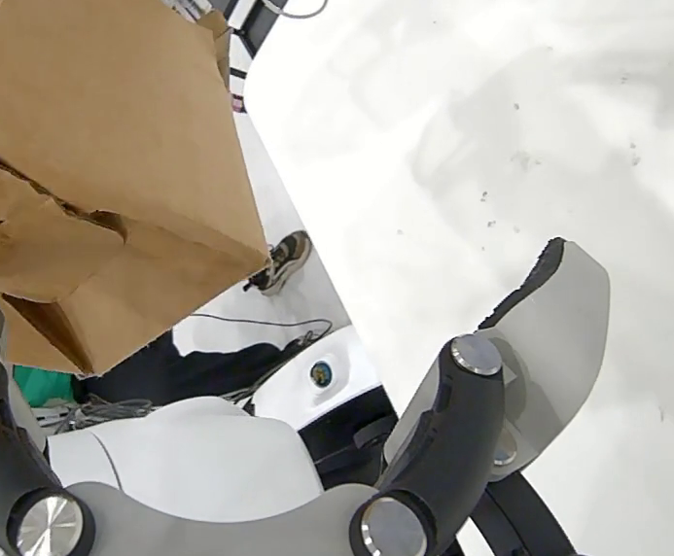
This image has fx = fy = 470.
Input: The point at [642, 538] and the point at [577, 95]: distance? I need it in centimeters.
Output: 26.0
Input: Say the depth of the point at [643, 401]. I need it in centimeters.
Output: 29.7
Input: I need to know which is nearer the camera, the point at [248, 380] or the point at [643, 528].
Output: point at [643, 528]
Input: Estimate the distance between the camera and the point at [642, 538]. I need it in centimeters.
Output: 29.5
